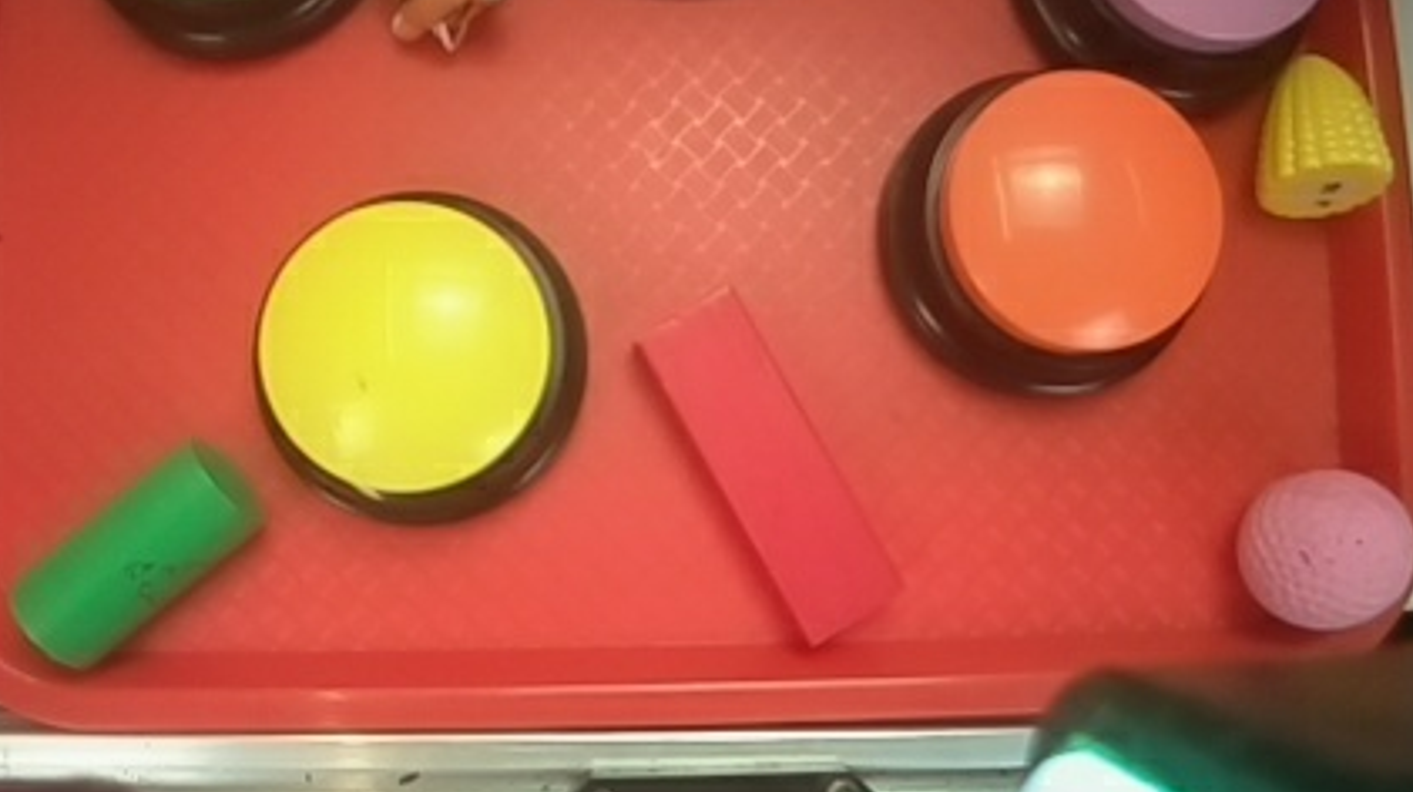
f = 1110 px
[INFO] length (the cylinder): 6.6 cm
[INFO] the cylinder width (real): 3.0 cm
